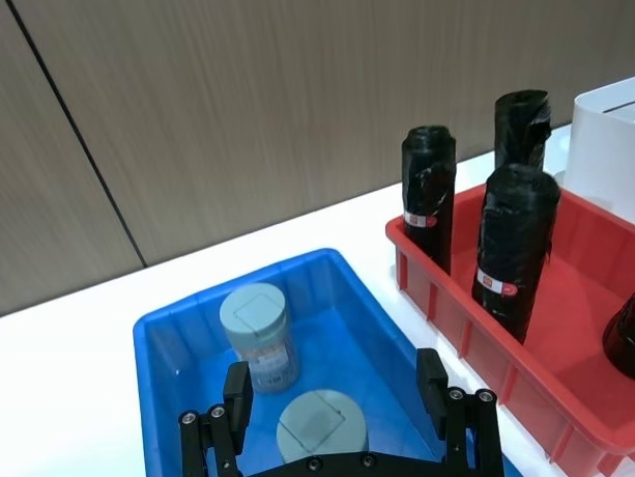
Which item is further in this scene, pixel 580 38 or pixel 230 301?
pixel 580 38

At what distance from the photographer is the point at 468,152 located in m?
0.599

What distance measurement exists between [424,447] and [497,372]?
0.074 m

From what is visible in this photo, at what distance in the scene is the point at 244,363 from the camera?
0.563 ft

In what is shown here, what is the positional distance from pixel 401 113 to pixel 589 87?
34.3 cm

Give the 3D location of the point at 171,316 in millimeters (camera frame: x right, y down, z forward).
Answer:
(-113, 61, 316)

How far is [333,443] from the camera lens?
0.207 metres

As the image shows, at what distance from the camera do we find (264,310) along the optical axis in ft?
0.937

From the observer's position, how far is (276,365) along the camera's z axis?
0.299m

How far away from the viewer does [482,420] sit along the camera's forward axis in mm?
143

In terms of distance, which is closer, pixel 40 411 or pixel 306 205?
pixel 40 411

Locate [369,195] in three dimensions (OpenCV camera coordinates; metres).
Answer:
(0.071, -0.059, 0.558)

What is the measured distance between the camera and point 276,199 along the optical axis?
1.667 feet

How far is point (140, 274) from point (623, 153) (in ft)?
1.738

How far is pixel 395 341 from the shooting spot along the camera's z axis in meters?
0.270

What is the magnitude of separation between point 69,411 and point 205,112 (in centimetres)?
30.0

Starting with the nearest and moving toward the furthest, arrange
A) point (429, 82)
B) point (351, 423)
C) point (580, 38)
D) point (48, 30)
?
point (351, 423)
point (48, 30)
point (429, 82)
point (580, 38)

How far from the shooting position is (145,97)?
15.37 inches

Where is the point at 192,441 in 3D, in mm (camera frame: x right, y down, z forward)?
(-45, 72, 145)

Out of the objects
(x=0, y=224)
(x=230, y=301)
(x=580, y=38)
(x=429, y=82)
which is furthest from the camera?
(x=580, y=38)

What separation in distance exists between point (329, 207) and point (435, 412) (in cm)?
41.0

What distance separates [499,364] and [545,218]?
112 millimetres
